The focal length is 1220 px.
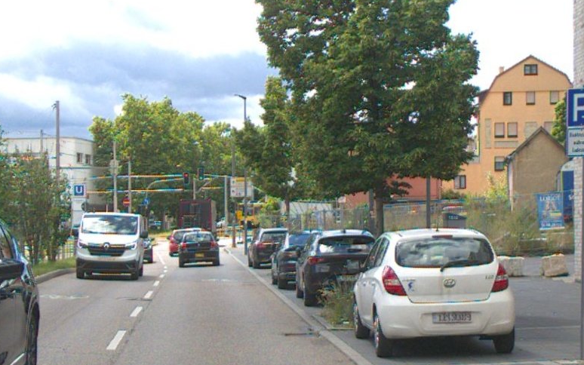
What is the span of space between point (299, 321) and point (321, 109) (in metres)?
3.48

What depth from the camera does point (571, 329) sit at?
17.8 meters

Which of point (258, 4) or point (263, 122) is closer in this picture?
point (258, 4)

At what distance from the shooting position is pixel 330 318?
2034 centimetres

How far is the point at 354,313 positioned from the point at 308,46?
4.36 m

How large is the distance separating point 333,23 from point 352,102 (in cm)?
140

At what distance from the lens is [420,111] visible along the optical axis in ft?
62.9

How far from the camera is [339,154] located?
64.0 ft

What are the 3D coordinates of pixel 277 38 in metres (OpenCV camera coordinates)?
(-0.25, -2.29, 20.36)

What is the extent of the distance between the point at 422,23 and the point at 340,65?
1.48 metres

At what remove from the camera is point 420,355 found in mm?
14872

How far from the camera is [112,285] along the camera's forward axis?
32208 mm

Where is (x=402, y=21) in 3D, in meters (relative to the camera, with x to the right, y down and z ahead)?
(1.82, -2.53, 20.30)

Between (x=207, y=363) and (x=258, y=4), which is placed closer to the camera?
(x=207, y=363)

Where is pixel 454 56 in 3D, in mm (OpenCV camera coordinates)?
(2533, -1866, 19191)

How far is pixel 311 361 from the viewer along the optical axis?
1461 cm

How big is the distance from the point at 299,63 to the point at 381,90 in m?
2.09

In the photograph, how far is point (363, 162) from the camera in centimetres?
1978

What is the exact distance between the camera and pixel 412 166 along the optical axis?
18.9m

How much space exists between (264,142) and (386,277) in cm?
2434

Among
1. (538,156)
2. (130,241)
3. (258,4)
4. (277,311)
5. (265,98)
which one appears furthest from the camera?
(538,156)

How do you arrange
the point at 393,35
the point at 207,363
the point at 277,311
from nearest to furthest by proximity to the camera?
1. the point at 207,363
2. the point at 393,35
3. the point at 277,311

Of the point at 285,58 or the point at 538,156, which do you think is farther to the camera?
the point at 538,156
